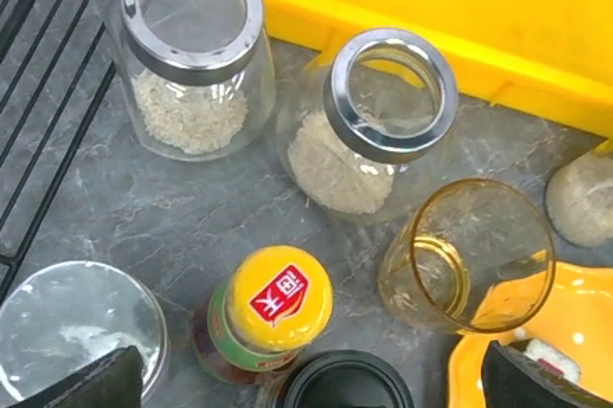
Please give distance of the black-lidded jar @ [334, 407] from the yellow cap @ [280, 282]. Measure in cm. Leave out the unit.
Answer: 9.6
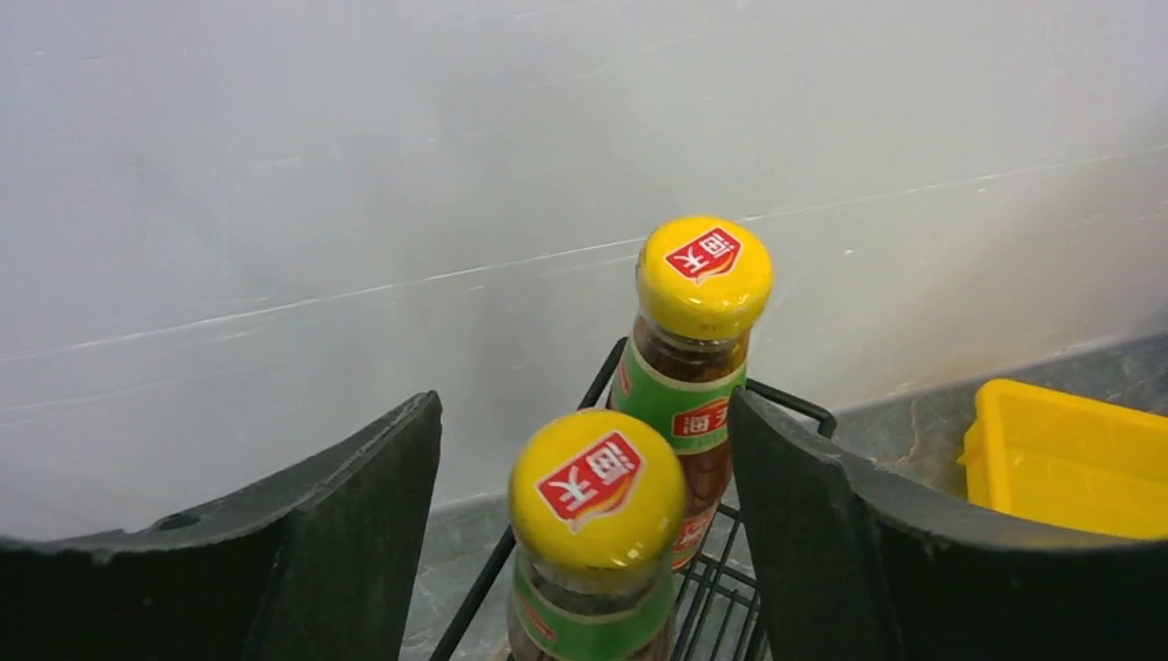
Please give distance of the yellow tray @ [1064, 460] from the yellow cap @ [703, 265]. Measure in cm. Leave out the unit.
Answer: 48.7
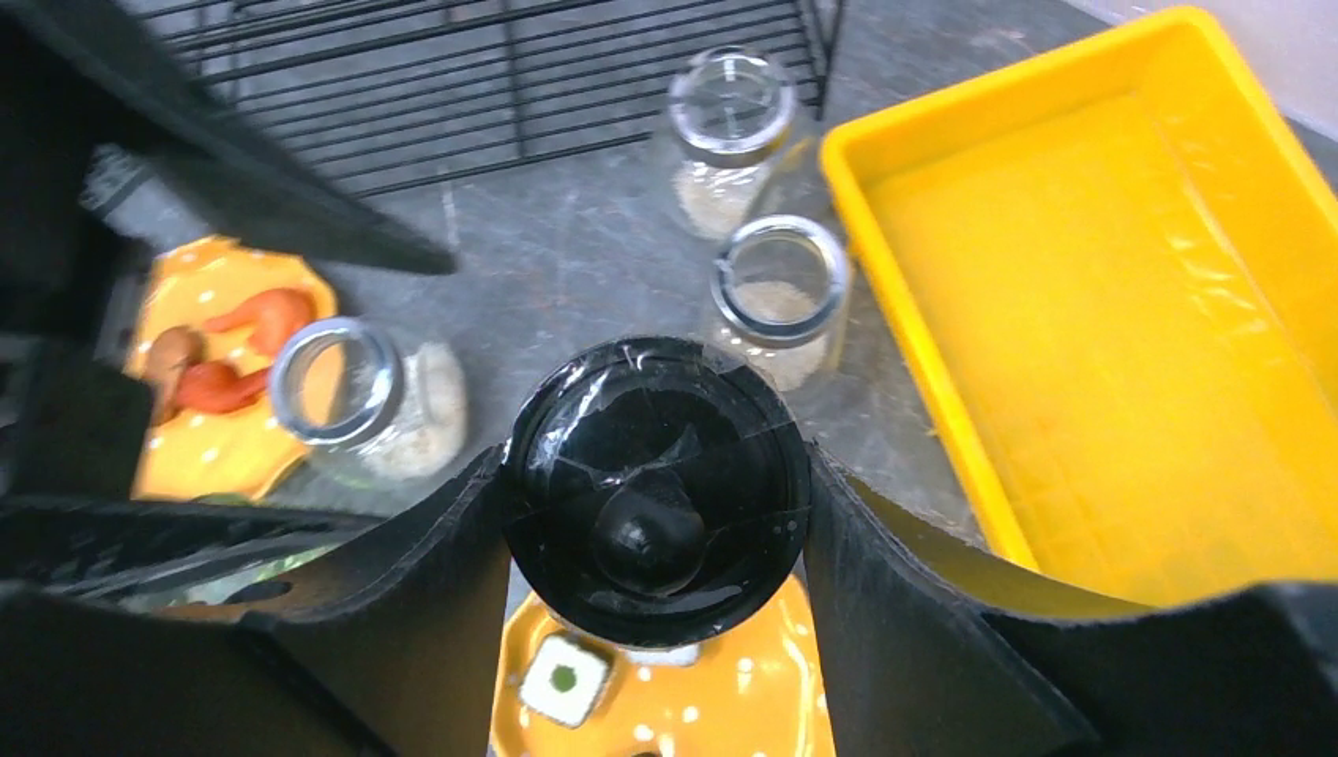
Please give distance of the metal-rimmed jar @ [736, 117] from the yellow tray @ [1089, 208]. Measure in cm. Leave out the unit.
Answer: 25.0
